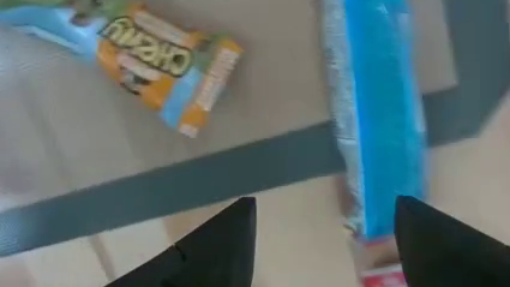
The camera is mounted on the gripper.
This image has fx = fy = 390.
Question: I want to know the distance between the gripper fingertips and the tan-orange bar at x=84, y=16. Measure in cm.
Answer: 12.0

